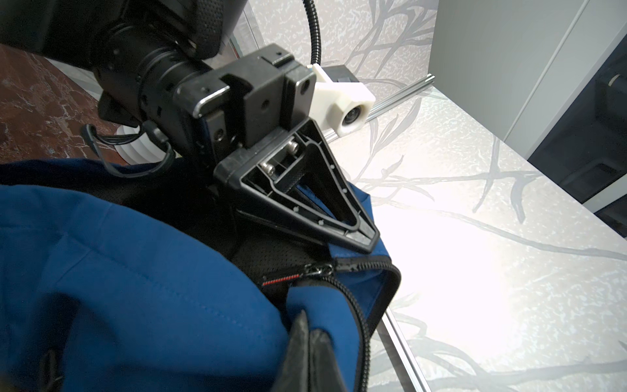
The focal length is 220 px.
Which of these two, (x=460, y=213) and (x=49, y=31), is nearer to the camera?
(x=49, y=31)

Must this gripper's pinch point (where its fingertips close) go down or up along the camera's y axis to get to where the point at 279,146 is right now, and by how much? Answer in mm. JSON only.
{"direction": "up", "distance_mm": 76}

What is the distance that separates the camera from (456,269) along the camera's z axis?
22.83 inches

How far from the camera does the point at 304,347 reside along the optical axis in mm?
72

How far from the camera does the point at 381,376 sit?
0.528 meters

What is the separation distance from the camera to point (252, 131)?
10.9 cm

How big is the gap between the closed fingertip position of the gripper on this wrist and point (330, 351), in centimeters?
2.6

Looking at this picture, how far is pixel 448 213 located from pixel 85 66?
2.498 feet

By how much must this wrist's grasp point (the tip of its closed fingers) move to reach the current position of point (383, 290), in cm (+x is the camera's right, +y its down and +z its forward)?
(4.7, 0.0, 3.5)

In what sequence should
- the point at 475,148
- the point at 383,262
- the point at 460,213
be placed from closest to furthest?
the point at 383,262 < the point at 460,213 < the point at 475,148

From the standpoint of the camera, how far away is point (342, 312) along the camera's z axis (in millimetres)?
91

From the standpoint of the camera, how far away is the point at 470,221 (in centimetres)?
61.8

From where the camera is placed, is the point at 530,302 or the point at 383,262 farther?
the point at 530,302

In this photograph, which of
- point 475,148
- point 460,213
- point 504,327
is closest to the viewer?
point 504,327

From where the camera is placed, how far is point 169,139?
130mm

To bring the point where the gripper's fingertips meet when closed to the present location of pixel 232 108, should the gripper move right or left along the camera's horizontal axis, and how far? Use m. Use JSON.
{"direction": "left", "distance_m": 0.033}

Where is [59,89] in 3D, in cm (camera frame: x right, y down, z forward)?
(-47.3, -19.7, 42.5)

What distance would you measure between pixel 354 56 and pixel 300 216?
0.749 m

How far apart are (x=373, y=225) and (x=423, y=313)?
0.569m

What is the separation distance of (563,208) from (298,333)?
0.819m

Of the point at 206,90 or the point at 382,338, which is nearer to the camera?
the point at 206,90

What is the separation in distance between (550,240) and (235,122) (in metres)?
0.783

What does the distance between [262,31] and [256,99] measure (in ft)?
1.974

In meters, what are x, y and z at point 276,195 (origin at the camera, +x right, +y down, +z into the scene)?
(-0.015, -0.001, 0.112)

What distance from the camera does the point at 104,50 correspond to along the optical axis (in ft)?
0.441

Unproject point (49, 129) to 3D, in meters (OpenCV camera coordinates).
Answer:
(-0.433, -0.109, 0.373)

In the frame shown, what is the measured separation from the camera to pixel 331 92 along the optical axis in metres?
0.162
